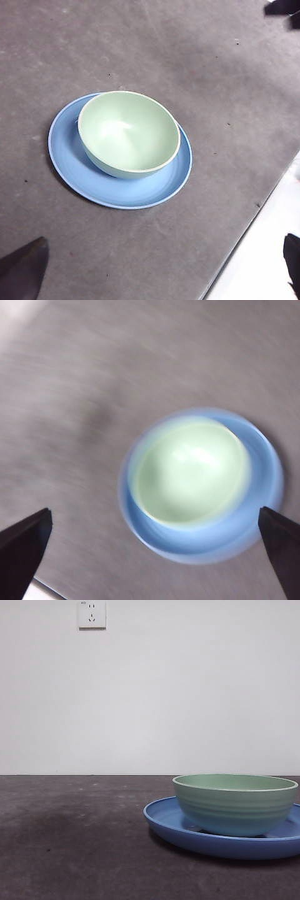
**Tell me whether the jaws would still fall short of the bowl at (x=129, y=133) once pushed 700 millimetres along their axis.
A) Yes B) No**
B) No

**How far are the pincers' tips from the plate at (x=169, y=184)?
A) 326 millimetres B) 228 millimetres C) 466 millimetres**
A) 326 millimetres

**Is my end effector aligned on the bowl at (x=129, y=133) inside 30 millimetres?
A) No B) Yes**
A) No

